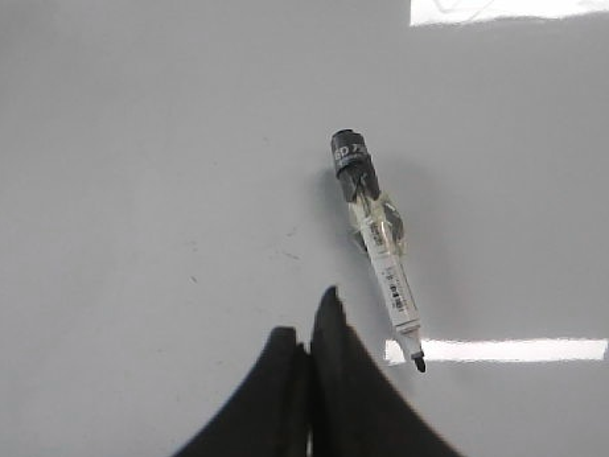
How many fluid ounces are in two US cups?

16 fluid ounces

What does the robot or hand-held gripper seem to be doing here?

Probably reaching to pick something up

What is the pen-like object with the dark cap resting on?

A plain pale grey surface

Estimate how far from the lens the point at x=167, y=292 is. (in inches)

14.6 inches

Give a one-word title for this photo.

Gripper

